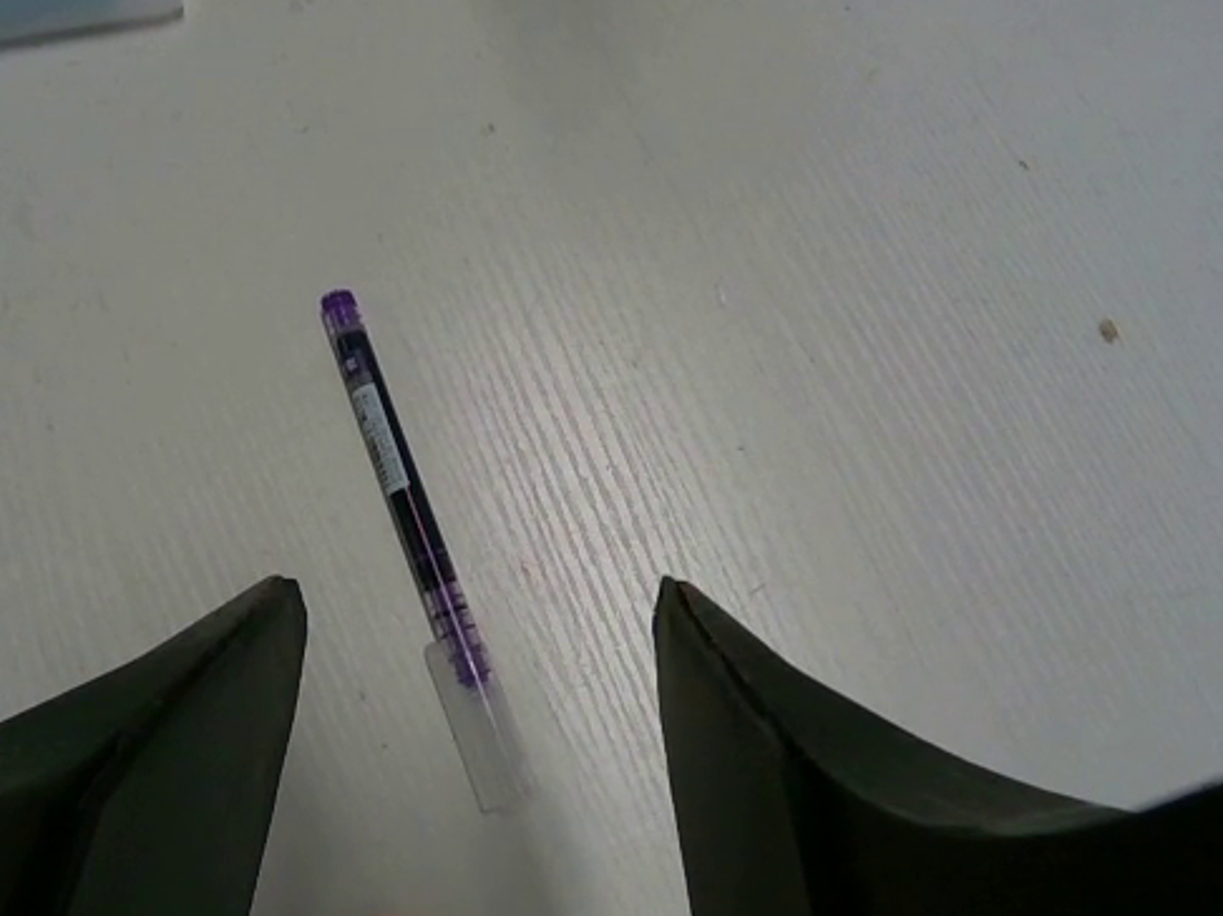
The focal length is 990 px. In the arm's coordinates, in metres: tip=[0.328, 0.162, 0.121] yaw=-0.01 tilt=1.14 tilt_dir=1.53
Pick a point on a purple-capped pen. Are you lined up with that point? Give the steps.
Purple-capped pen: at (459, 663)
Spot straight below the gripper: (471, 662)
Offset right in the image ≈ -0.003 m
Offset up in the image ≈ 0.000 m
Image right, in the arm's axes = (cos(yaw), sin(yaw)) = (cos(-0.01), sin(-0.01)) = (1.000, -0.010)
Image up, in the arm's axes = (-sin(yaw), cos(yaw)) = (0.010, 1.000)
Move = offset right × image right + offset up × image up = -0.003 × (1.000, -0.010) + 0.000 × (0.010, 1.000) = (-0.003, 0.000) m
Target = tip + move = (0.328, 0.162) + (-0.003, 0.000) = (0.325, 0.162) m
Distance to move = √((-0.003)² + 0.000²) = 0.003 m
Lined up (within 0.02 m)? 0.003 < 0.02, so yes
